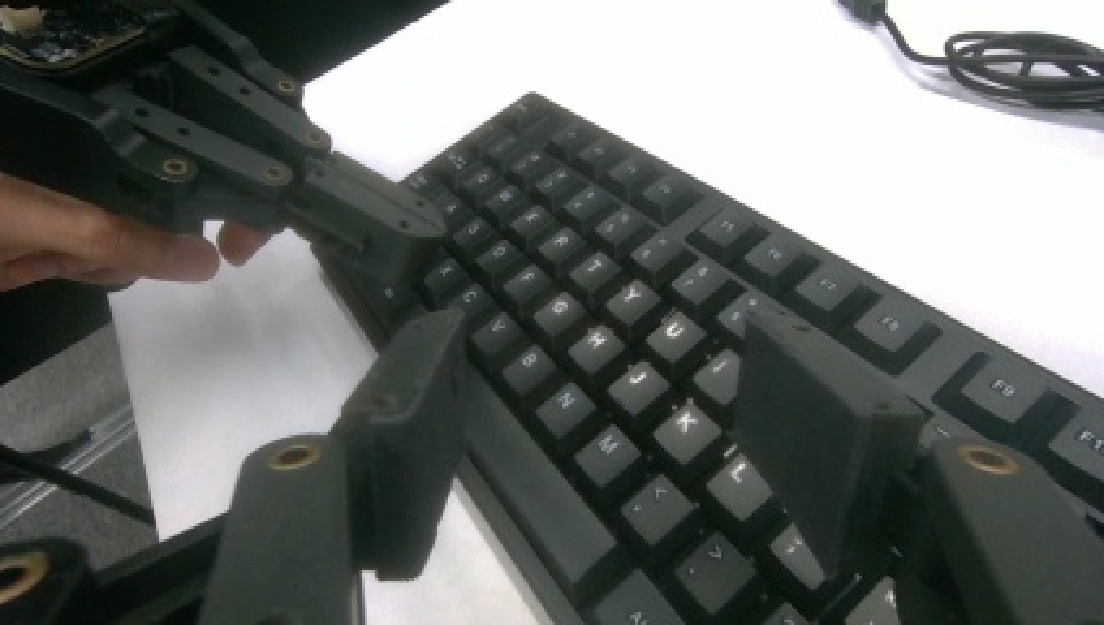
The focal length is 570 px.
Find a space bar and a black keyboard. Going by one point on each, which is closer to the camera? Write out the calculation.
Space bar: pixel (568, 537), depth: about 14.0 cm
Black keyboard: pixel (607, 266), depth: about 18.7 cm
Compare the depths: 14.0 < 18.7
Closer: space bar
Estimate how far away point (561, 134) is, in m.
0.24
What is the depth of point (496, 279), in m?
0.20
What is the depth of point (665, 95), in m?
0.28
